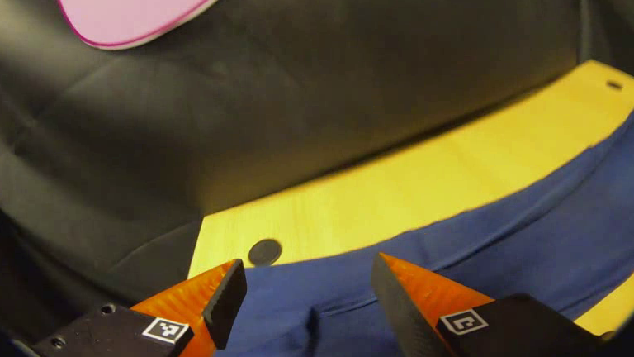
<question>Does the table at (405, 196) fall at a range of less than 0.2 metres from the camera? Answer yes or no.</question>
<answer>no</answer>
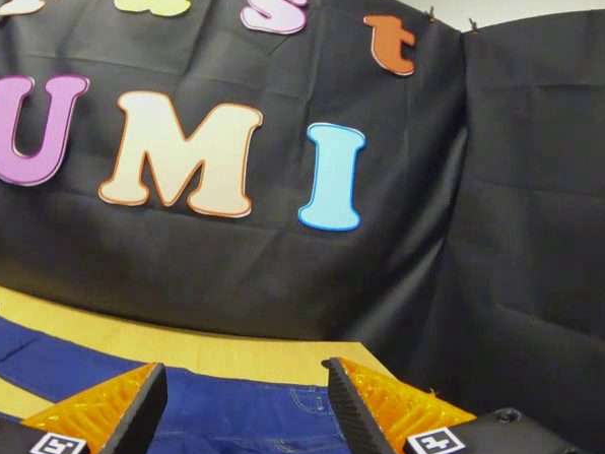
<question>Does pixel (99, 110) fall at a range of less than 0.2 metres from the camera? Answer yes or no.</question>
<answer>no</answer>
